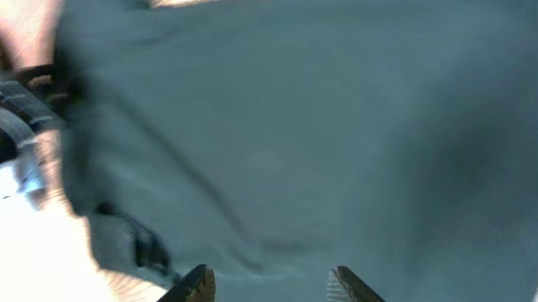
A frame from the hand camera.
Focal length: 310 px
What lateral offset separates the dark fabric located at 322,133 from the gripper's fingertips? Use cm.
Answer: 4.5 cm to the right.
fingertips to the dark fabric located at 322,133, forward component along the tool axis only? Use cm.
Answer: Approx. 18.9 cm.
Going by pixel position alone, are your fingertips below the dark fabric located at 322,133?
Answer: Yes.
